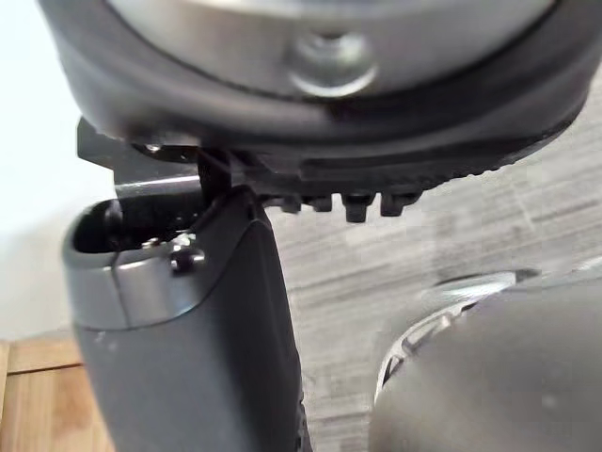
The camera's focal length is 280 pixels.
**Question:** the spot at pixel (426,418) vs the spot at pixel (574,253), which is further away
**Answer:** spot at pixel (574,253)

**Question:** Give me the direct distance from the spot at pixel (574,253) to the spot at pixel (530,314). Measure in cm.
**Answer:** 45.8

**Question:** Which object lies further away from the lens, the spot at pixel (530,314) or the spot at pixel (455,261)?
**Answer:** spot at pixel (455,261)

